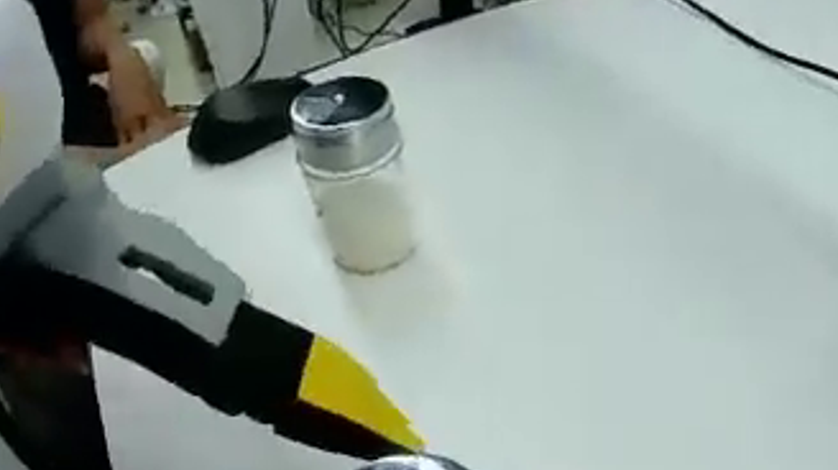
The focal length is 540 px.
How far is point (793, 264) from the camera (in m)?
0.24
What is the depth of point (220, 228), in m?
0.31
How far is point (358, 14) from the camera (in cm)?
213.6
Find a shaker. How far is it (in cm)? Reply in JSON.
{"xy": [348, 139], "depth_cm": 21.1}
